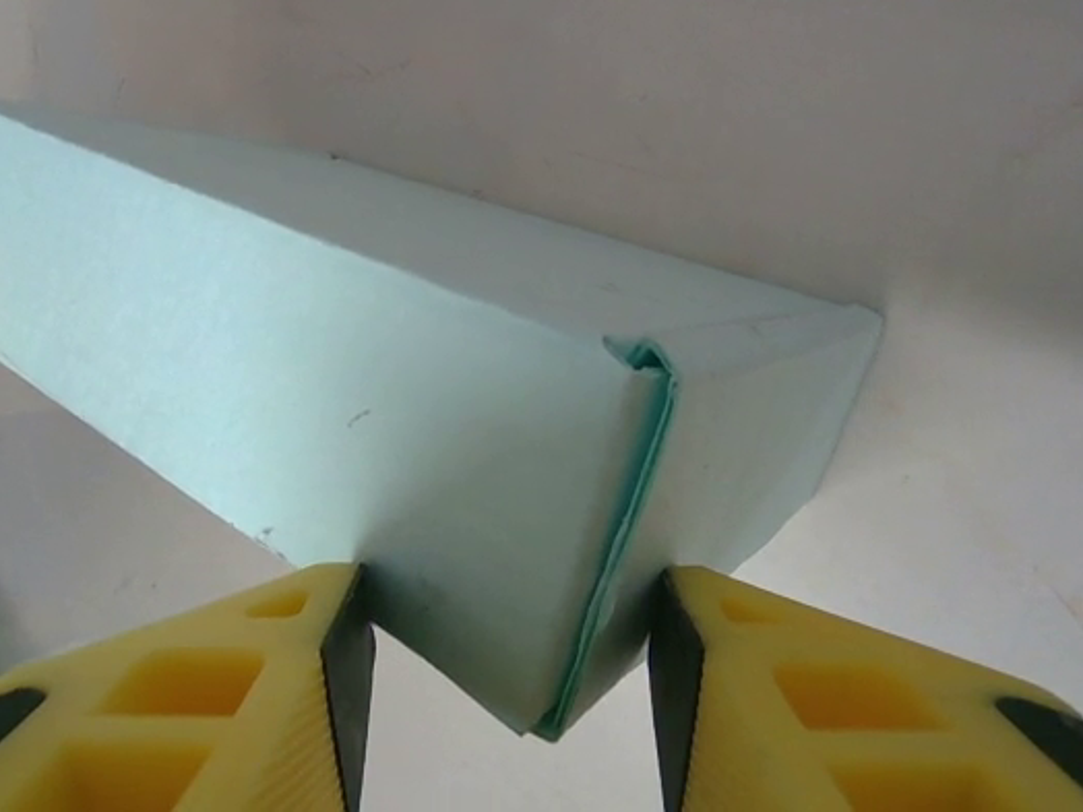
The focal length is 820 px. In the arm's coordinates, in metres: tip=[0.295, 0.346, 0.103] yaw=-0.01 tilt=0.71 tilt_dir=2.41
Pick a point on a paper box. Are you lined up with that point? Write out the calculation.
Paper box: pixel (511, 410)
Spot straight below the gripper: (516, 606)
Gap right in the picture ≈ 0.006 m
Gap up in the picture ≈ 0.024 m
Picture right, in the arm's axes = (cos(yaw), sin(yaw)) = (cos(-0.01), sin(-0.01)) = (1.000, -0.010)
Picture up, in the arm's axes = (-sin(yaw), cos(yaw)) = (0.010, 1.000)
Move = gap right × picture right + gap up × picture up = 0.006 × (1.000, -0.010) + 0.024 × (0.010, 1.000) = (0.006, 0.024) m
New position = tip + move = (0.295, 0.346) + (0.006, 0.024) = (0.301, 0.370) m
Distance to move = √(0.006² + 0.024²) = 0.025 m
Lined up (within 0.02 m)? 0.025 ≥ 0.02, so no
